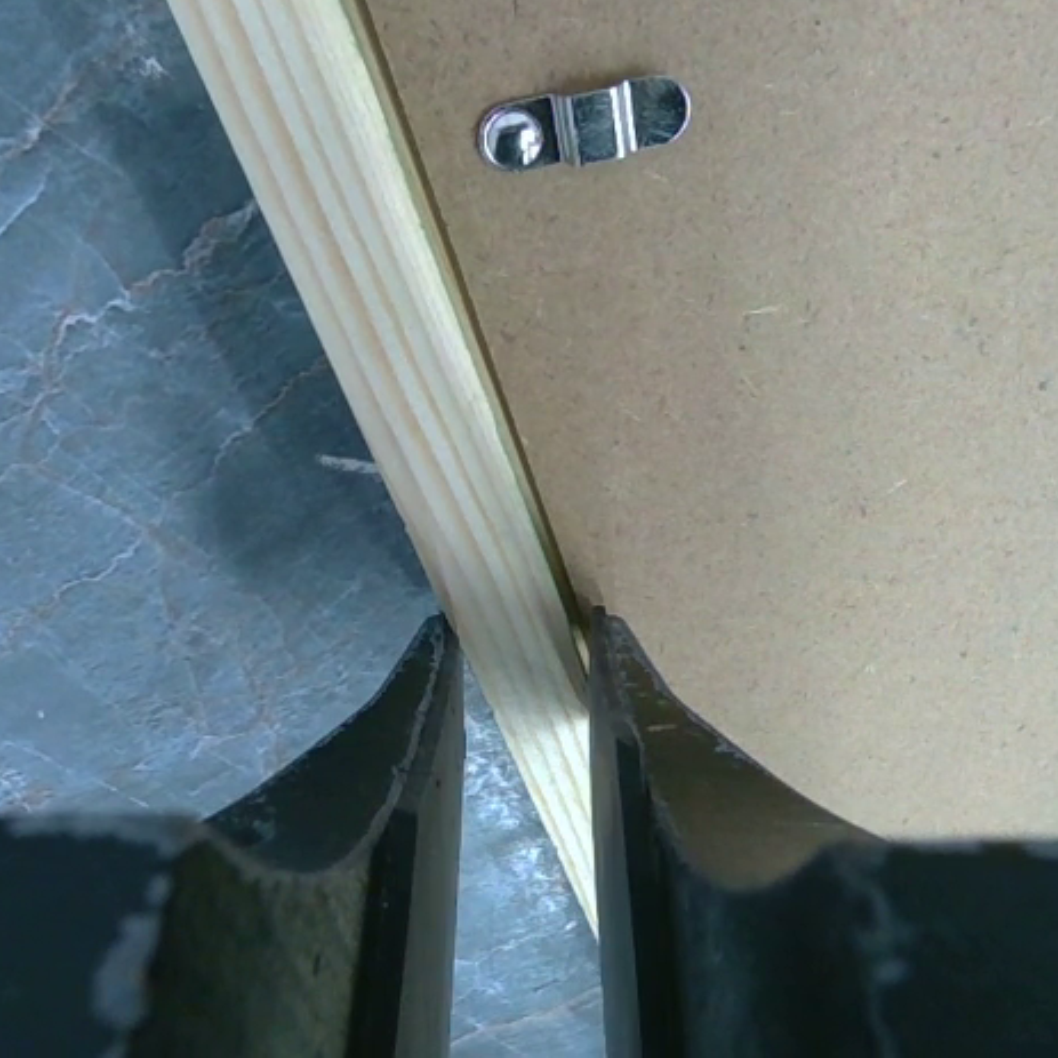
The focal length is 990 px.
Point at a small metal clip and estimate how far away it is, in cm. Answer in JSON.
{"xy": [544, 131], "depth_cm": 11.8}
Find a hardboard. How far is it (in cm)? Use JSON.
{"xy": [995, 350], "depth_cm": 14.2}
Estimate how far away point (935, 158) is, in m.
0.13
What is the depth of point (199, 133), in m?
0.11
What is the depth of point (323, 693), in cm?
16.2
